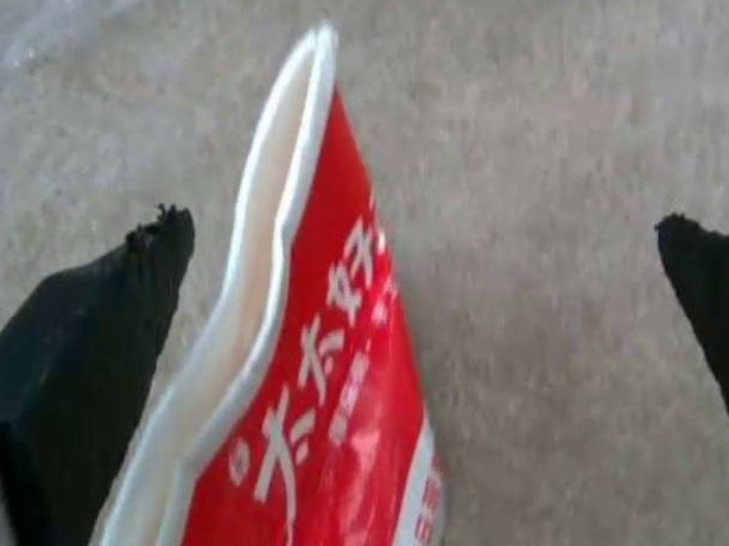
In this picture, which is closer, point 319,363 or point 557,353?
point 319,363

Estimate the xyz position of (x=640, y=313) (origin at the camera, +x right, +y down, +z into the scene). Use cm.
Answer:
(9.8, 1.1, 20.1)

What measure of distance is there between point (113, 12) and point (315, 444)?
0.779ft

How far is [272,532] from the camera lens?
127 millimetres

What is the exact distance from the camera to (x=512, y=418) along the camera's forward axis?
0.194 meters

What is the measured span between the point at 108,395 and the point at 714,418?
181 mm

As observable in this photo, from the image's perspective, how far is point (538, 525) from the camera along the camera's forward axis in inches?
7.12

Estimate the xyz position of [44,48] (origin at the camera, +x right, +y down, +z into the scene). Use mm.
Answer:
(-162, -86, 293)

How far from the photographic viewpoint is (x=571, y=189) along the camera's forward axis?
0.224 meters

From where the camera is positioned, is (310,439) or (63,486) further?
(310,439)

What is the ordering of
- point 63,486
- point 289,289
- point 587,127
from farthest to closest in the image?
point 587,127 → point 289,289 → point 63,486

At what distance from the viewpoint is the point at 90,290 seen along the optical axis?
9.2 centimetres

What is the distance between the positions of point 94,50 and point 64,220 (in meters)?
0.076

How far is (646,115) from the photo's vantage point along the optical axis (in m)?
0.232

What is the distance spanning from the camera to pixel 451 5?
268 millimetres

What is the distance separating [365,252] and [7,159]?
0.667 feet

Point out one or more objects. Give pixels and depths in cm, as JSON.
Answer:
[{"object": "red-and-white wrapper", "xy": [311, 423], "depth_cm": 13.6}]

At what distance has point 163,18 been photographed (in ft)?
0.953
